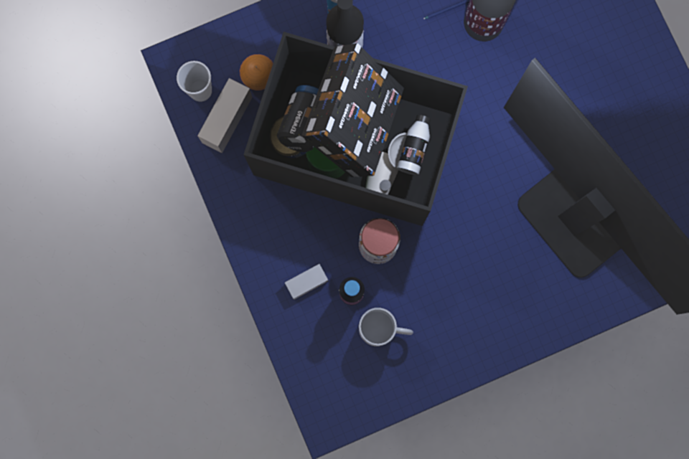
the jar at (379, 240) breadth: 8 cm
